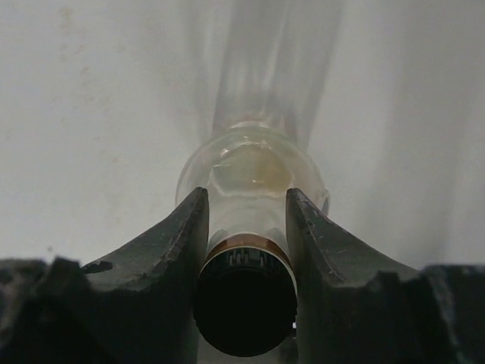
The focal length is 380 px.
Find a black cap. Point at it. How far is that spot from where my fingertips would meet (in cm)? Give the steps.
Where the fingertips would meet: at (247, 197), depth ≈ 14.9 cm
Black cap: at (244, 315), depth ≈ 10.1 cm
Ahead = object depth - fingertip depth = 10.1 - 14.9 = -4.8 cm
Right of the fingertips ≈ 0.0 cm
Down from the fingertips ≈ 2.6 cm
Straight-line distance = sqrt(ahead^2 + right^2 + down^2) = sqrt((-4.8)^2 + 0.0^2 + 2.6^2) = 5.5 cm
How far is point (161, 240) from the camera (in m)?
0.094
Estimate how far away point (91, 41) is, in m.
0.345
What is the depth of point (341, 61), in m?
0.346
